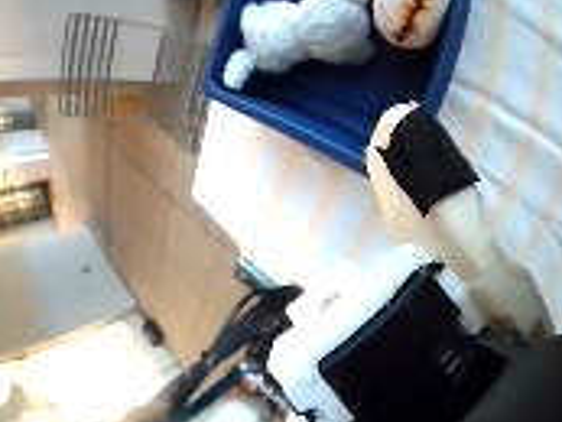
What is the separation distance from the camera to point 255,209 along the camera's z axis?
40.1 centimetres

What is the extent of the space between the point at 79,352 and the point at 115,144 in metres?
2.56

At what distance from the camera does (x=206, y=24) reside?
1.15 metres

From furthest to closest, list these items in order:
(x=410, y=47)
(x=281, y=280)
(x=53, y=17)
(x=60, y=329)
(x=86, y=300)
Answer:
(x=86, y=300), (x=60, y=329), (x=53, y=17), (x=281, y=280), (x=410, y=47)

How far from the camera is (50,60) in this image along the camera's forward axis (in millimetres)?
623

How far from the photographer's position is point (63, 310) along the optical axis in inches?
89.73

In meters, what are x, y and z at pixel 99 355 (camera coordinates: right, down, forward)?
(-1.961, 1.877, 2.228)

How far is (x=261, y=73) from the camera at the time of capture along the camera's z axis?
0.30 meters

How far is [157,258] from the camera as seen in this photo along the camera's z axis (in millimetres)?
2214

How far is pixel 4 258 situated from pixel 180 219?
10.541 feet

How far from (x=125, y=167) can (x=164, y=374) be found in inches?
99.73

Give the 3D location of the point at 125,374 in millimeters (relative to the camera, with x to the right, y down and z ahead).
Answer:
(-1610, 2049, 2260)

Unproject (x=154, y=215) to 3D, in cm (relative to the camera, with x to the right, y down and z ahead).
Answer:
(-112.4, 7.7, 203.7)

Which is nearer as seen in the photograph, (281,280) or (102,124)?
(281,280)

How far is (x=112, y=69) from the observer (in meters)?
0.91

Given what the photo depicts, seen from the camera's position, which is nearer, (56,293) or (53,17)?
(53,17)

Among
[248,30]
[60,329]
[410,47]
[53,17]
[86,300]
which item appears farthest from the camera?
[86,300]

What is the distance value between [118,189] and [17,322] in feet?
7.37

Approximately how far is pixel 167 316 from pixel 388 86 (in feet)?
9.46

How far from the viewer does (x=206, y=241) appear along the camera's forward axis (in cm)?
173.2

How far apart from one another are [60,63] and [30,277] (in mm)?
3339

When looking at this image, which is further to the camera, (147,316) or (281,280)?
(147,316)

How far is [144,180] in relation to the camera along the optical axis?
1974 mm
